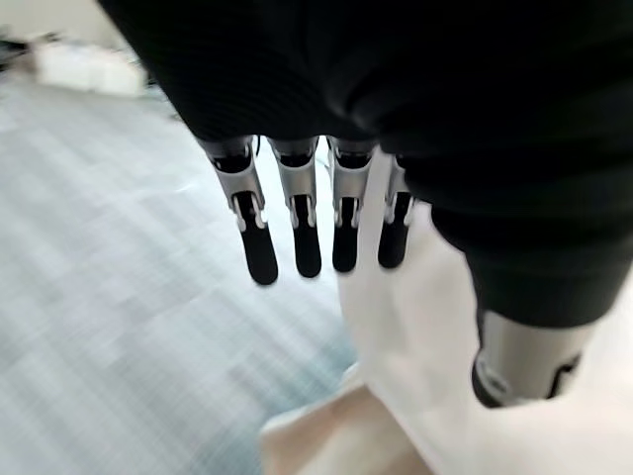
Can you tell if the surface at (154, 384) is closer to the camera than the surface at (588, 318)? (Y/N)
Answer:
N
is the camera less than 7 cm away from the surface at (392, 208)
(Y/N)
Answer:
N
Measure the straight-line distance from the surface at (392, 208) to the surface at (588, 318). No need to be exact.
Answer:
9 cm
Estimate the camera's range to the surface at (274, 325). No need to be exact.
Answer:
86 cm
What distance separates the surface at (261, 259) from the camera? No need to be exact.
Answer:
15 cm
